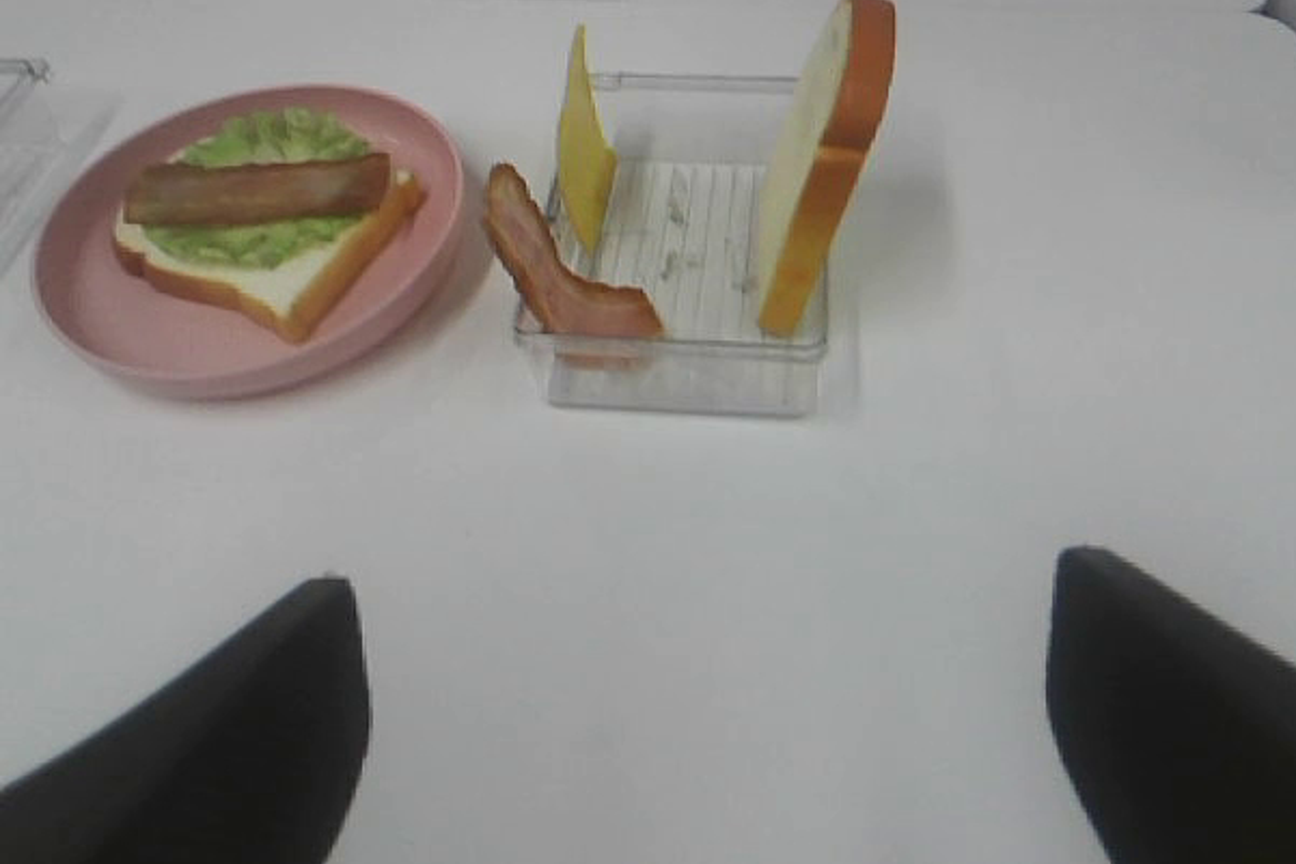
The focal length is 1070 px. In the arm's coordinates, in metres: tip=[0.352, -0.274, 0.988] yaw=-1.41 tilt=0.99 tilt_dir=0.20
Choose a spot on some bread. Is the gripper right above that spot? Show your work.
Bread: pixel (846, 78)
Where the gripper would land: below the image
Offset right in the image: about 0.057 m
Offset up in the image: about 0.285 m
Image right, in the arm's axes = (cos(yaw), sin(yaw)) = (cos(-1.41), sin(-1.41)) = (0.160, -0.987)
Image up, in the arm's axes = (-sin(yaw), cos(yaw)) = (0.987, 0.160)
Move = offset right * image right + offset up * image up = 0.057 * (0.160, -0.987) + 0.285 * (0.987, 0.160) = (0.290, -0.011) m
Goal = tip + move = (0.352, -0.274) + (0.290, -0.011) = (0.642, -0.285) m
Distance to move = sqrt(0.290^2 + (-0.011)^2) = 0.290 m
Lined up (within 0.02 m)? 0.290 >= 0.02, so no
